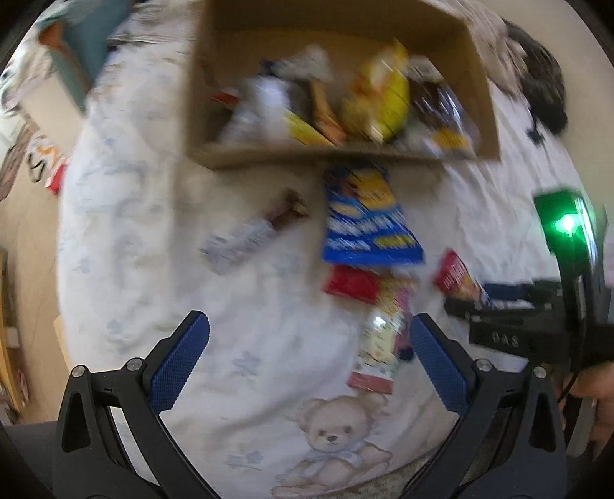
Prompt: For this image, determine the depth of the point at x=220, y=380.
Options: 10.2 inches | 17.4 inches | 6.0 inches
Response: 6.0 inches

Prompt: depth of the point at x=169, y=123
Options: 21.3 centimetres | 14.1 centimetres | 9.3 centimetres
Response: 21.3 centimetres

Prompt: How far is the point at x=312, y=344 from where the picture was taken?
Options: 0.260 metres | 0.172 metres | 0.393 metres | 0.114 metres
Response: 0.172 metres

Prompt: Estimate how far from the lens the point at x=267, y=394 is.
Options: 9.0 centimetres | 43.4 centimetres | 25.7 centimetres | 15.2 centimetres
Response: 15.2 centimetres

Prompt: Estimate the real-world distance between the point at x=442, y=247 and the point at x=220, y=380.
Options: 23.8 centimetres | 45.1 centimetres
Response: 23.8 centimetres

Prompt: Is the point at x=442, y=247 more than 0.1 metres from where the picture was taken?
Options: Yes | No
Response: Yes

